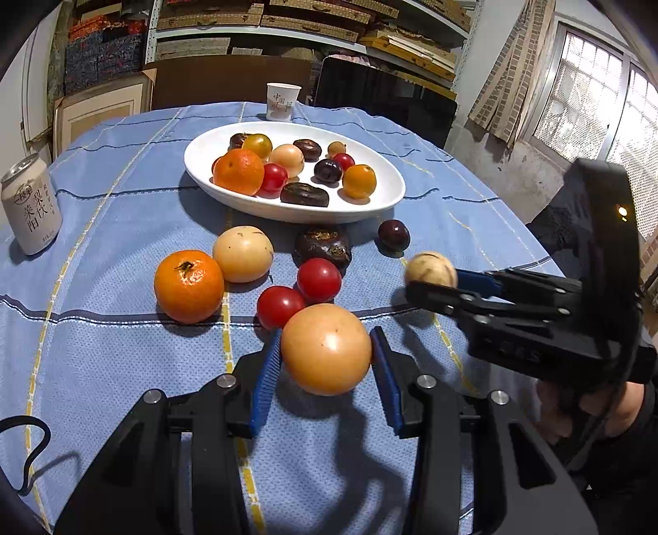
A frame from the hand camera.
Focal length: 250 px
Q: I want to know how far the point at <512, 125> is from the camera. (in millimeters) Answer in JSON.
A: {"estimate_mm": 949}
Q: Check: the point at <466, 111> nearer than 3000 millimetres to camera? Answer in JSON.
A: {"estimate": true}
Q: For the log: distance between the point at <512, 125> and the orange-yellow round fruit at <326, 349>? (in millimeters) Answer in JSON.
A: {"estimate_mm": 1599}
Q: Which is closer to where the photo was taken from, the point at <310, 75> or the orange-yellow round fruit at <326, 349>? Answer in JSON.
A: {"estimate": "orange-yellow round fruit at <326, 349>"}
